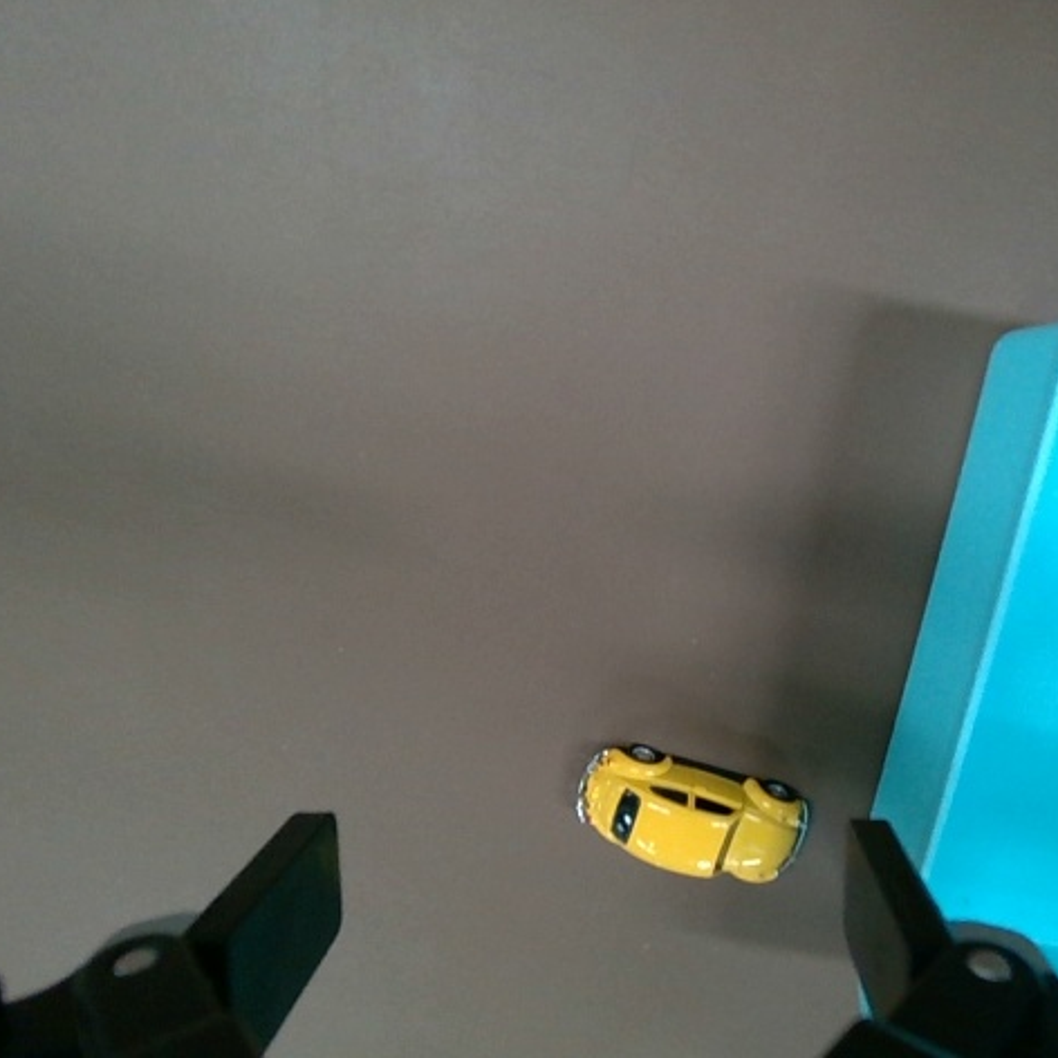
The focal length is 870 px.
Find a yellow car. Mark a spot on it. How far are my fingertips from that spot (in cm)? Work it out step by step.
Where the fingertips would meet: at (600, 839), depth ≈ 16.4 cm
Yellow car: at (698, 812), depth ≈ 40.1 cm
Ahead = object depth − fingertip depth = 40.1 − 16.4 = 23.7 cm
Right of the fingertips ≈ 3.0 cm
Down from the fingertips ≈ 7.4 cm
Total distance = √(ahead² + right² + down²) = √(23.7² + 3.0² + 7.4²) = 25.0 cm
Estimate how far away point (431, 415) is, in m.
0.39
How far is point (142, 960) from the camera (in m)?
0.11
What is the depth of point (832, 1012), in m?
0.46
